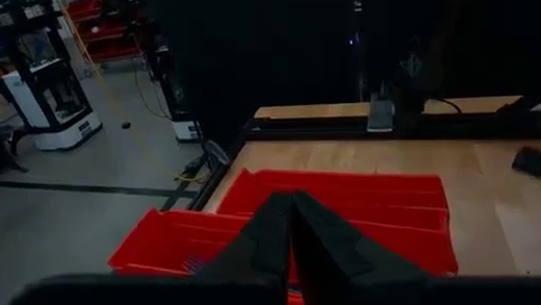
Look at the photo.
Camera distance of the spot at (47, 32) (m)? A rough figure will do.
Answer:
3.1
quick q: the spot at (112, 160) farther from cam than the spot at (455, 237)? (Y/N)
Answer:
Y
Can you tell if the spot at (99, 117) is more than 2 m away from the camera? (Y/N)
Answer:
Y
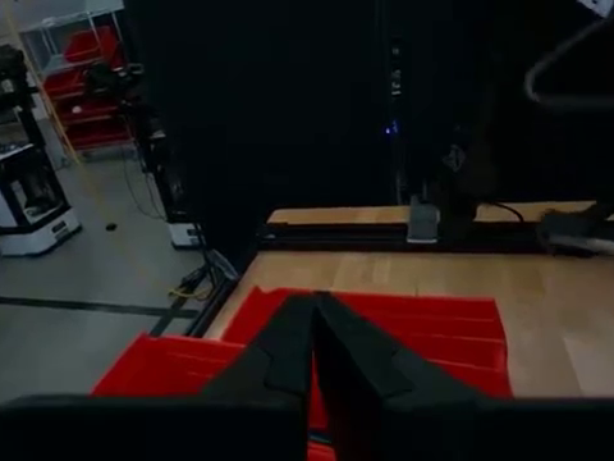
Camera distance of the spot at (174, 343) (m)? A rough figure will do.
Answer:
0.5
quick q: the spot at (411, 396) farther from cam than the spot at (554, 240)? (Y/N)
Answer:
N
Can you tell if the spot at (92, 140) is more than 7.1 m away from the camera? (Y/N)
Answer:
N
